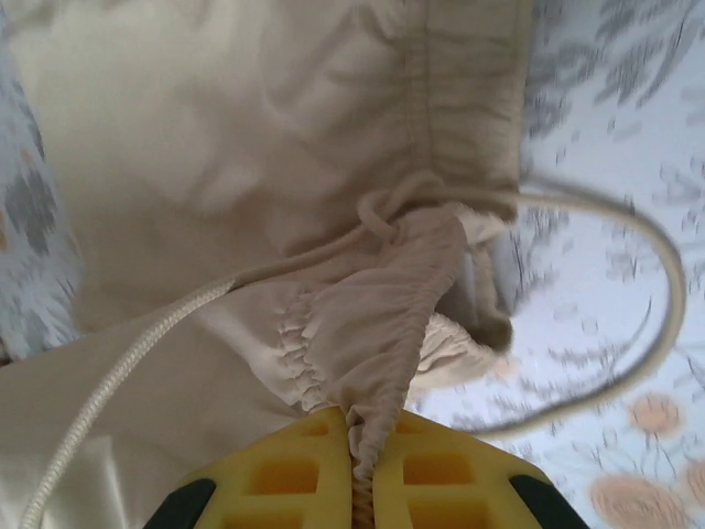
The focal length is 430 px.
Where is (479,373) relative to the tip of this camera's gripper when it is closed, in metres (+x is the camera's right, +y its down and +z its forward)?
(0.062, 0.020, 0.125)

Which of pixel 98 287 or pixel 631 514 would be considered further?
pixel 98 287

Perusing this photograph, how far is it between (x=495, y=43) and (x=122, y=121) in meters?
0.27

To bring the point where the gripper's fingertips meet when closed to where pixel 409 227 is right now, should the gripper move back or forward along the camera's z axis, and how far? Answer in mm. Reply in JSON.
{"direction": "forward", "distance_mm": 101}

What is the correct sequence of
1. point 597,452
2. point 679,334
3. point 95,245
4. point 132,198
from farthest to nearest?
1. point 95,245
2. point 132,198
3. point 597,452
4. point 679,334

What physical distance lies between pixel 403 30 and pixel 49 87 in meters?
0.31

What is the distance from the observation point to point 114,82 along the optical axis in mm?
302

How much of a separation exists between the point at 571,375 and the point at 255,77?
0.737ft

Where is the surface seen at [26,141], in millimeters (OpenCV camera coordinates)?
(-318, -118, 411)

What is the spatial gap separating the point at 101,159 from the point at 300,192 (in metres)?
0.20

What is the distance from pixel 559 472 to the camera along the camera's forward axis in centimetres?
22.4

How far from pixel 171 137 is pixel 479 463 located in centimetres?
28.8

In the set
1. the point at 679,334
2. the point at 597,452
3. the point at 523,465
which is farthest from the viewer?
the point at 597,452

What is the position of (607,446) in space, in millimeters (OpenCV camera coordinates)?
(121, 88, 205)

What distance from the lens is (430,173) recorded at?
0.20 meters

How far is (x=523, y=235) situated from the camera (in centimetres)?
19.3

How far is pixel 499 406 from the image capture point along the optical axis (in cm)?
22.9

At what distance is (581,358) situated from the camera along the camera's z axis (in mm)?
198

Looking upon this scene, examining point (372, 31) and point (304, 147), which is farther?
point (304, 147)

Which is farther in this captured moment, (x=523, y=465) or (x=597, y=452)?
(x=597, y=452)

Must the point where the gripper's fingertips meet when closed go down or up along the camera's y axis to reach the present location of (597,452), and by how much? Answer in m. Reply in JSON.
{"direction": "down", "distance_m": 0.057}

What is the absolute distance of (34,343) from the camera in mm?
599

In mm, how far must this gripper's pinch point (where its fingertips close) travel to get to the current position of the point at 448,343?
114

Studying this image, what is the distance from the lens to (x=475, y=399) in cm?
23.6

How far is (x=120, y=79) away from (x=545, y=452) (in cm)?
35.7

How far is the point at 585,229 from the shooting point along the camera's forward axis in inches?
7.03

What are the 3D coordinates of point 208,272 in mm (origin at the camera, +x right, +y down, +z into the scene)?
(-106, 6, 309)
